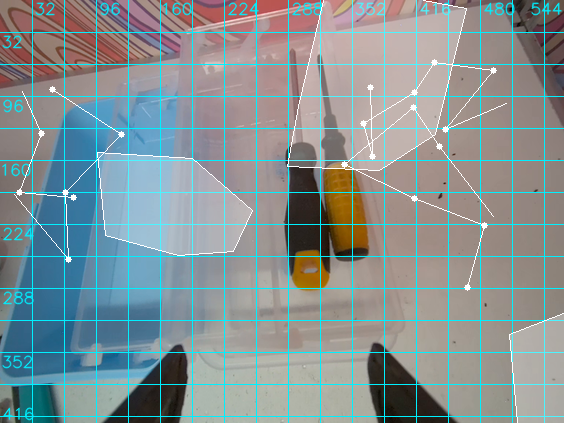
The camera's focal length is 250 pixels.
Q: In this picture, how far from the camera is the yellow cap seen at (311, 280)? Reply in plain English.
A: Looks like 13.2 centimetres.
